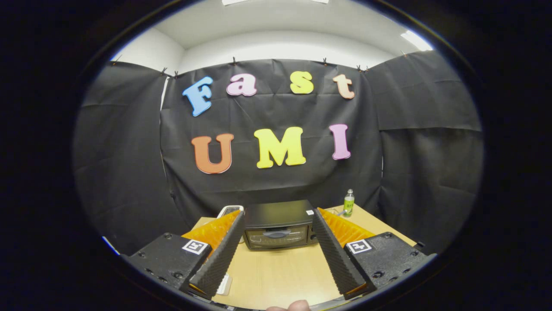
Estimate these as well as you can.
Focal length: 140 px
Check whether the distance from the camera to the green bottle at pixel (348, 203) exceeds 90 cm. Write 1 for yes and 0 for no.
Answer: 0
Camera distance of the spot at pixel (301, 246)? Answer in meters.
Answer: 0.503 m.
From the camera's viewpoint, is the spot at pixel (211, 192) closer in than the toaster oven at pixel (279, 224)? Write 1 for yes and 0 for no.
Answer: 0
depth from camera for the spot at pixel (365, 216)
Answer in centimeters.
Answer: 68.1 cm.
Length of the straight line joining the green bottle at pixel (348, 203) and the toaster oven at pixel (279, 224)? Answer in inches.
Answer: 17.4 in.
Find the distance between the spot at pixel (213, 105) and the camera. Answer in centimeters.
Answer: 88.6 cm.
